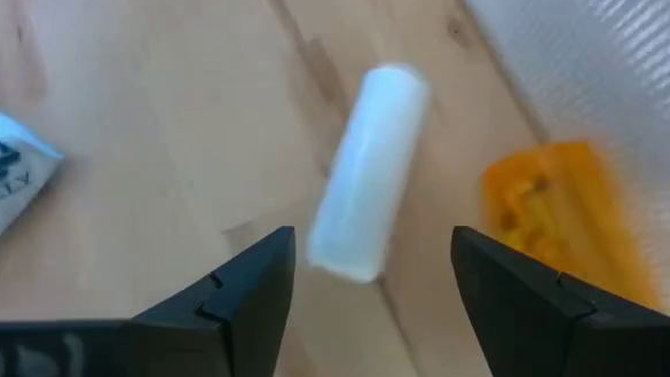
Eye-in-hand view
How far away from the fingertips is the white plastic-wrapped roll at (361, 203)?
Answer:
0.8 inches in a straight line.
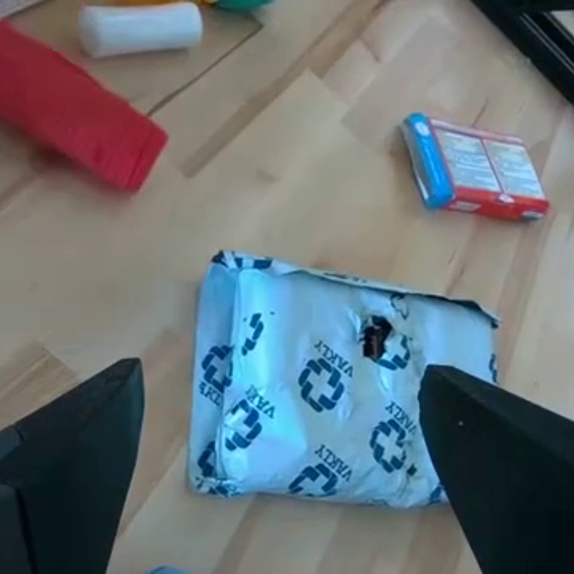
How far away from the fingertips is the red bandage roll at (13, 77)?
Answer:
9.2 inches in a straight line.
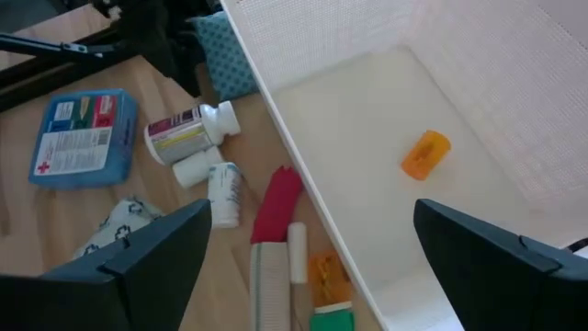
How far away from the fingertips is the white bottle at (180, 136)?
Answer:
14.3 inches in a straight line.
